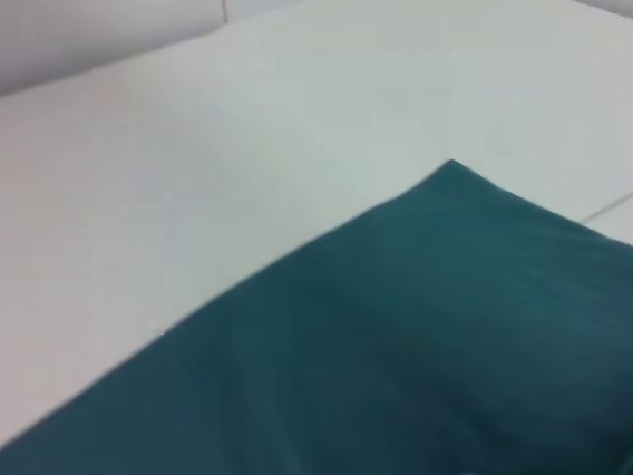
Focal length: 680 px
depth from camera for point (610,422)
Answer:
0.400m.
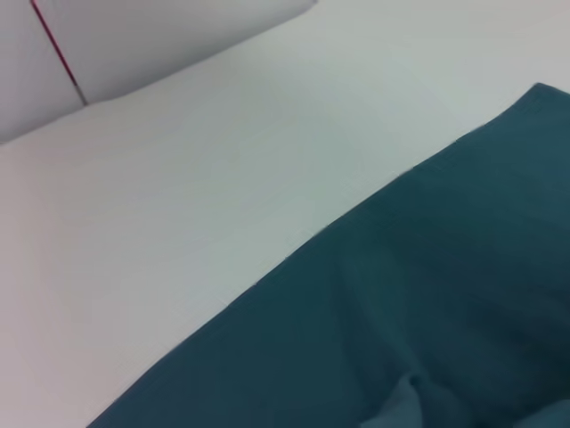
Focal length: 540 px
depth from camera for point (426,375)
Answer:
0.323m.
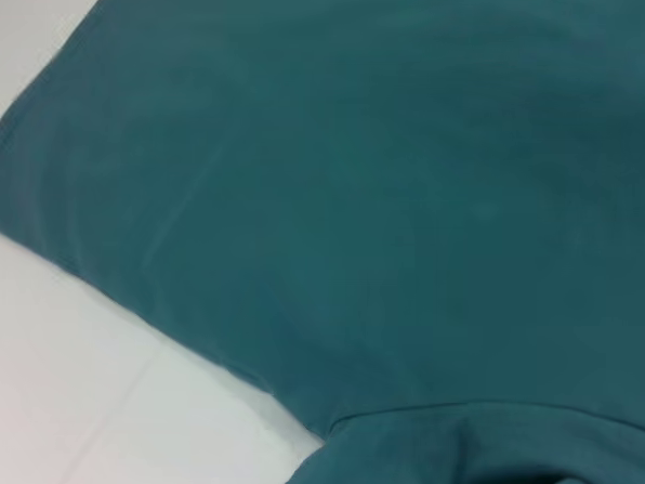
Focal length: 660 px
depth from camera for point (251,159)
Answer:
0.401m.
